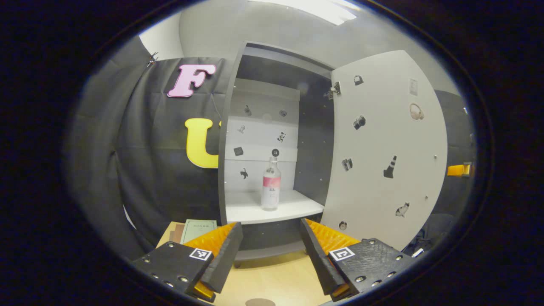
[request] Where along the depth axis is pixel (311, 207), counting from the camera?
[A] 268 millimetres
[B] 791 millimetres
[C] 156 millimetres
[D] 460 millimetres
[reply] [D]
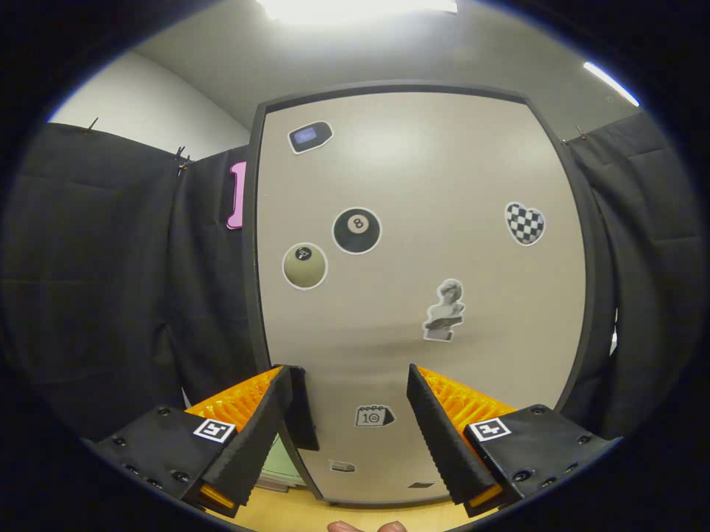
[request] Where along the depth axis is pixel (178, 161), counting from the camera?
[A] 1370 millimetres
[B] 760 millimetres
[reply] [B]
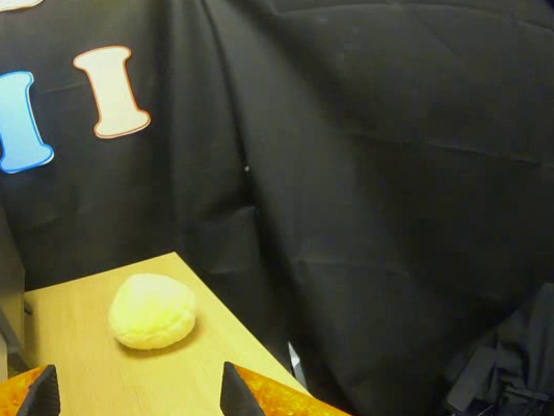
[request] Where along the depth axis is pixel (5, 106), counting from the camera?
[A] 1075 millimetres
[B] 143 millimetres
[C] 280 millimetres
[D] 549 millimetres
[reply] [D]
